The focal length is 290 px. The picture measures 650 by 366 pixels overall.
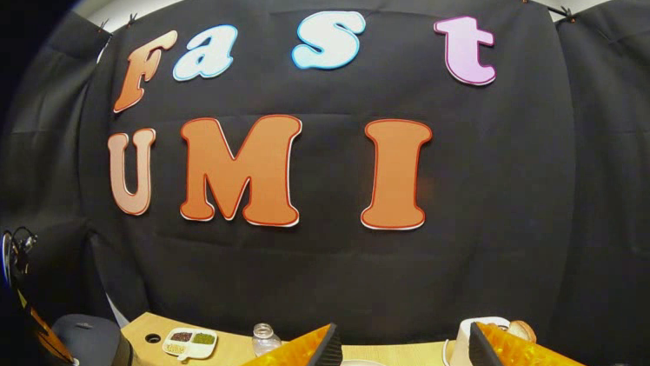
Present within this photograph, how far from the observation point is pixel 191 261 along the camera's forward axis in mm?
762

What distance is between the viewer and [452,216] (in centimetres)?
66.7

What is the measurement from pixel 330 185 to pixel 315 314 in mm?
413

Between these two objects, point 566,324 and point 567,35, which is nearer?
point 566,324

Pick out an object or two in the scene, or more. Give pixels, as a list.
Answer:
- cooker (94, 355)

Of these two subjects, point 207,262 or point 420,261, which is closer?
point 420,261

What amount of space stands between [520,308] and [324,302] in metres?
0.61

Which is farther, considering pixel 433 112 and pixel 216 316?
pixel 216 316

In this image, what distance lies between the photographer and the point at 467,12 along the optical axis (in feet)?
2.19

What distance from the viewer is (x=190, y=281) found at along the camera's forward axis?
76.8 cm

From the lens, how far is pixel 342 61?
704mm

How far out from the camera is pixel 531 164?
63.6cm

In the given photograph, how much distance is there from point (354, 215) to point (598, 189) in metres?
0.72

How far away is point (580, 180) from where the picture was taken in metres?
0.59

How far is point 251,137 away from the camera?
72.1cm

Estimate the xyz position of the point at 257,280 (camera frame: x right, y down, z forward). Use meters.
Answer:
(-0.205, 0.300, 0.733)

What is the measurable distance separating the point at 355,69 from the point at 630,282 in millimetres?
988

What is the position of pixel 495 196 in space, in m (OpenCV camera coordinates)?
(0.458, 0.038, 0.651)
